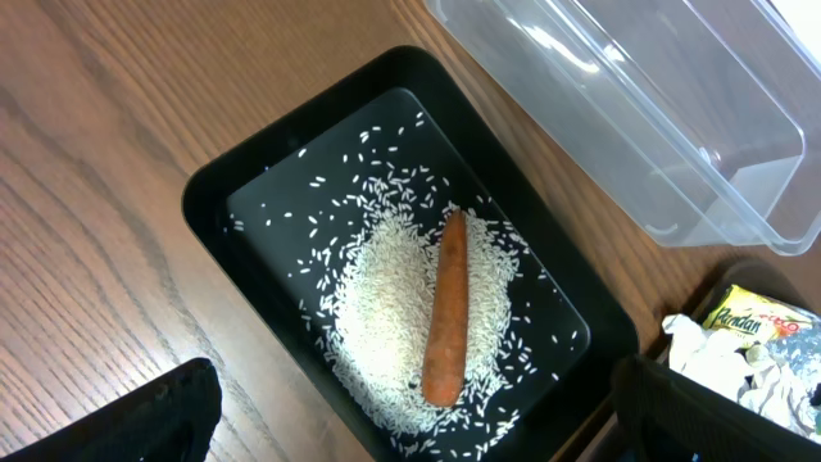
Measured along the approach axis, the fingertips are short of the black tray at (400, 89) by 10 inches.
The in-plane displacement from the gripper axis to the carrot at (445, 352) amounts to 1 inch to the right and 4 inches down.
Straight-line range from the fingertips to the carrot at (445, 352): 7 inches.
